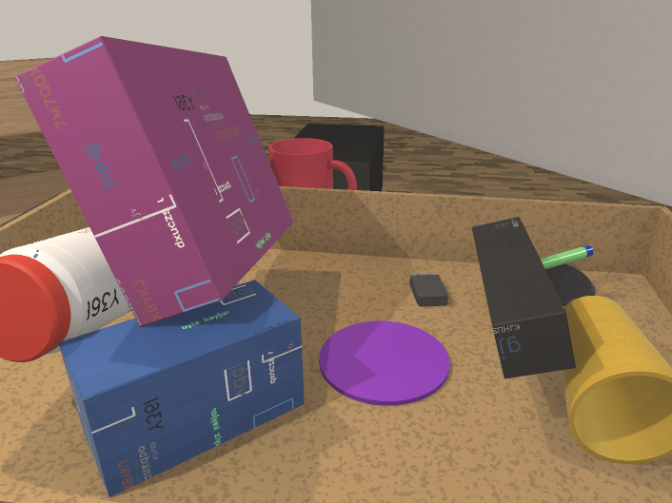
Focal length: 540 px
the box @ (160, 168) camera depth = 30.7 cm.
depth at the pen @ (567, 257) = 48.4 cm.
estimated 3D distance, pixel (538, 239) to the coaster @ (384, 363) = 23.7 cm.
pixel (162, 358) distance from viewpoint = 31.0 cm.
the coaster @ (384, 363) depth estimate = 41.4 cm.
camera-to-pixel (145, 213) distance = 31.6 cm.
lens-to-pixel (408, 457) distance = 33.6 cm.
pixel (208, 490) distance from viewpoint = 31.7 cm.
